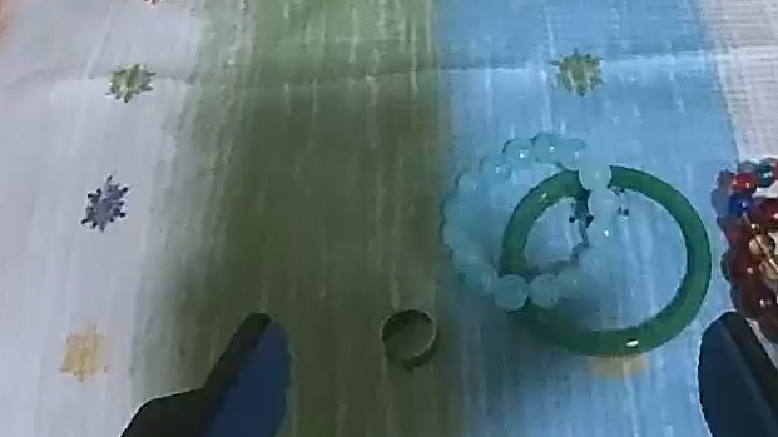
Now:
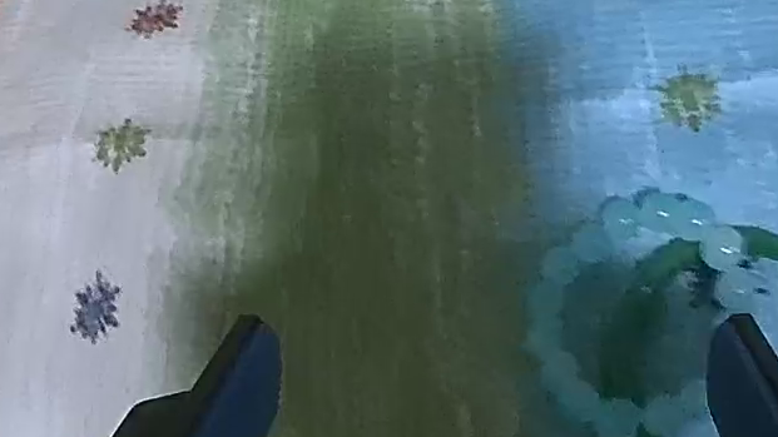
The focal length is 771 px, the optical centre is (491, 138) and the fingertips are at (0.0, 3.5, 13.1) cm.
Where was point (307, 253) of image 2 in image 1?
[280, 169]
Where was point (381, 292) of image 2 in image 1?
[336, 197]
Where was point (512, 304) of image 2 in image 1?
[433, 210]
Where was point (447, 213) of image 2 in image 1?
[389, 145]
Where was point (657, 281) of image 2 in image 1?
[545, 200]
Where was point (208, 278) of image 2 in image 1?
[202, 183]
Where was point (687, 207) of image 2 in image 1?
[571, 147]
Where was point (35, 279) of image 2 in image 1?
[53, 184]
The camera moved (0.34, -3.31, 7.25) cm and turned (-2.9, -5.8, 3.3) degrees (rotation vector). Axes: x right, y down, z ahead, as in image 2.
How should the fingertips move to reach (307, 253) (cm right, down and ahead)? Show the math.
In image 1: (280, 169)
Lens distortion: small
Corrected for the turn = (280, 169) rotated by (2.9, 5.8, -3.3) degrees = (363, 139)
Parallax in y = 139 − 253 = -114 px
Pixels from centre = 139 − 138 = 1 px
Depth = (focal length × move down − pixels from centre × move ahead) / parallax = (771 × (-3.31) − 1 × 7.25) / (-114) = (-2552.01 − 7.25) / (-114) = -2559.26 / (-114) = 22.4 cm
Right of the camera ≈ -5.5 cm
Down from the camera ≈ 3.5 cm
Offset = (right, down, depth) − fingertips = (-5.5, 3.5, 22.4) − (0.0, 3.5, 13.1) = (-5.5, 0.0, 9.3) cm
Between the fingers? no
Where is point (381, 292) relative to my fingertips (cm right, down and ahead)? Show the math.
In image 1: (336, 197)
Lens distortion: small
Corrected for the turn = (336, 197) rotated by (2.9, 5.8, -3.3) degrees = (419, 164)
Parallax in y = 164 − 292 = -128 px
Pixels from centre = 164 − 138 = 26 px
Depth = (focal length × move down − pixels from centre × move ahead) / parallax = (771 × (-3.31) − 26 × 7.25) / (-128) = (-2552.01 − 188.5) / (-128) = -2740.51 / (-128) = 21.4 cm
Right of the camera = (x − centre x) × depth / focal length = (381 − 491) × 21.4 / 771 = -3.1 cm
Down from the camera = (y − centre y) × depth / focal length = (292 − 138) × 21.4 / 771 = 4.3 cm
Offset = (right, down, depth) − fingertips = (-3.1, 4.3, 21.4) − (0.0, 3.5, 13.1) = (-3.1, 0.8, 8.3) cm
Between the fingers? no
